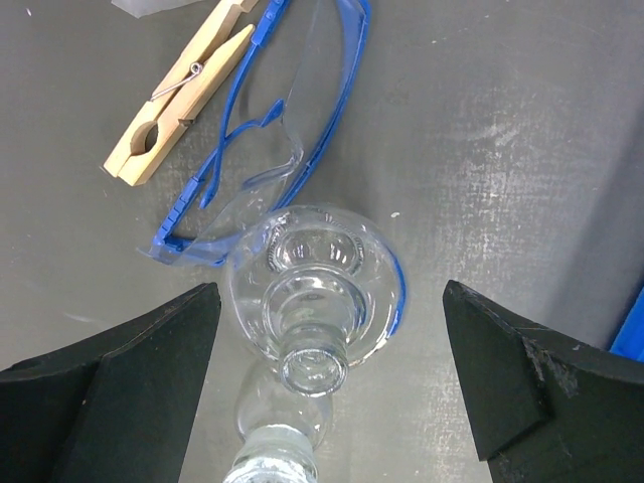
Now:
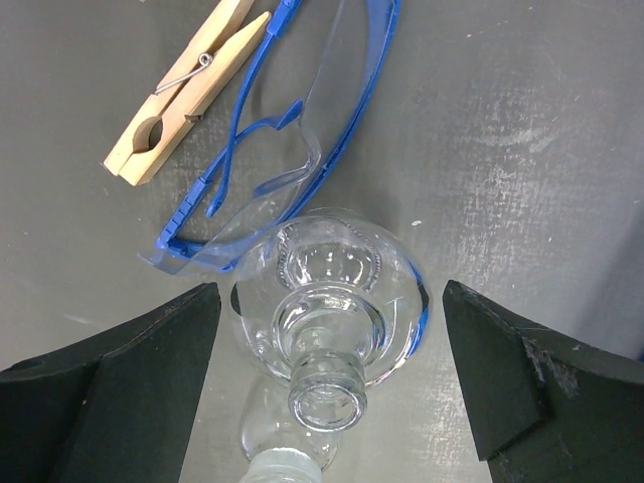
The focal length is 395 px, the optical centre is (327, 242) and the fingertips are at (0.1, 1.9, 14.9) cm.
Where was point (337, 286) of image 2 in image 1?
[321, 267]
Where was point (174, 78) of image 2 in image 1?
[168, 86]
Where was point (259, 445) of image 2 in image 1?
[254, 424]
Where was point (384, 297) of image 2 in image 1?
[365, 279]
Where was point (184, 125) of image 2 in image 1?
[178, 128]
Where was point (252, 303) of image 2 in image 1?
[243, 287]
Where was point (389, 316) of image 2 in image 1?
[370, 297]
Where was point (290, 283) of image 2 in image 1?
[278, 267]
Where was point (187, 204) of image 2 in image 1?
[182, 202]
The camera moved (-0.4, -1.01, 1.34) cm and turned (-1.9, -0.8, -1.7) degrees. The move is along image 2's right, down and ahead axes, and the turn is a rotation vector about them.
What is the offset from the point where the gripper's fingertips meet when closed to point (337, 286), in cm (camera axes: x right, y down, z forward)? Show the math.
In image 1: (321, 267)
Lens distortion: small
With the camera's turn undone = (321, 267) rotated by (1.9, 0.8, 1.7) degrees = (326, 254)
Shift in y = 254 - 286 = -32 px
Pixels from centre = 254 - 242 = 12 px
Depth = (focal length · move down - pixels from centre · move ahead) / shift = (395 · (-1.01) - 12 · 1.34) / (-32) = (-398.95 - 16.08) / (-32) = -415.03 / (-32) = 13.0 cm
Right of the camera = (x - centre x) · depth / focal length = (337 - 327) · 13.0 / 395 = 0.3 cm
Down from the camera = (y - centre y) · depth / focal length = (286 - 242) · 13.0 / 395 = 1.4 cm
From the fingertips = (right, down, depth) - fingertips = (0.3, 1.4, 13.0) - (0.1, 1.9, 14.9) = (0.2, -0.5, -1.9) cm
If I closed now, would that point be between the fingertips? maybe
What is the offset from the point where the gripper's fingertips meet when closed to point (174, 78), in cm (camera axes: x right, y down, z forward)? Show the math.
In image 1: (168, 86)
Lens distortion: small
With the camera's turn undone = (168, 86) rotated by (1.9, 0.8, 1.7) degrees = (177, 67)
Shift in y = 67 - 78 = -11 px
Pixels from centre = 67 - 242 = -175 px
Depth = (focal length · move down - pixels from centre · move ahead) / shift = (395 · (-1.01) - (-175) · 1.34) / (-11) = (-398.95 - (-234.5)) / (-11) = -164.45 / (-11) = 14.9 cm
Right of the camera = (x - centre x) · depth / focal length = (174 - 327) · 14.9 / 395 = -5.8 cm
Down from the camera = (y - centre y) · depth / focal length = (78 - 242) · 14.9 / 395 = -6.2 cm
From the fingertips = (right, down, depth) - fingertips = (-5.8, -6.2, 14.9) - (0.1, 1.9, 14.9) = (-5.9, -8.1, 0.0) cm
If I closed now, would that point be between the fingertips? no
